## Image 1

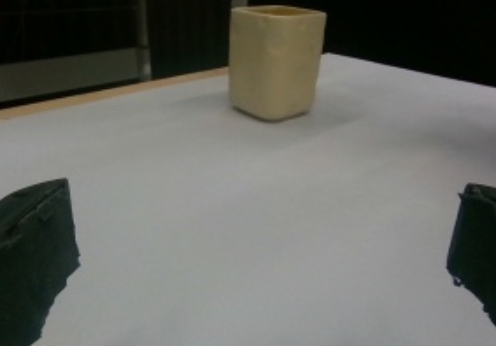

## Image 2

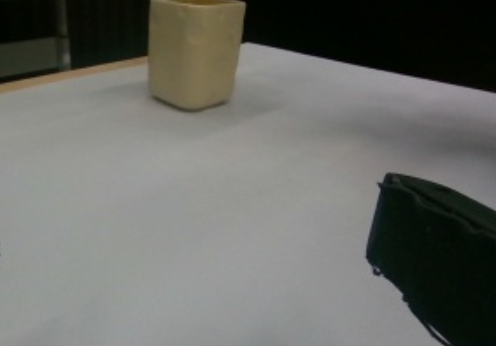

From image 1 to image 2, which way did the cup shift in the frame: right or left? left
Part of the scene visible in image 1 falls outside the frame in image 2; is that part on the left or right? left
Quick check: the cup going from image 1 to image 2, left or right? left
